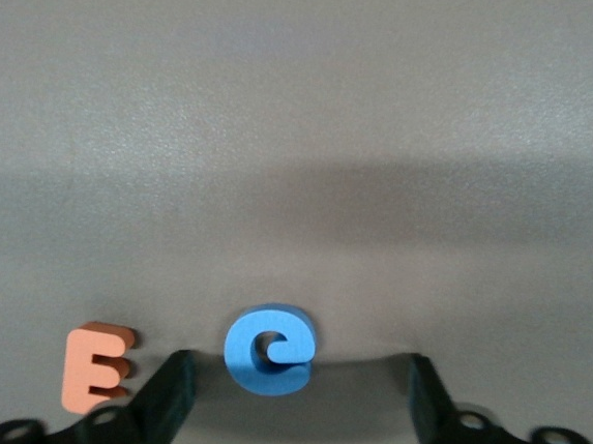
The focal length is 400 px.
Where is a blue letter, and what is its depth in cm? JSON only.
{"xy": [283, 376], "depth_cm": 14.1}
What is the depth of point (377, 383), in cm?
14.9
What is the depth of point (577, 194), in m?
0.139
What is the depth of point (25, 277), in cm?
14.3
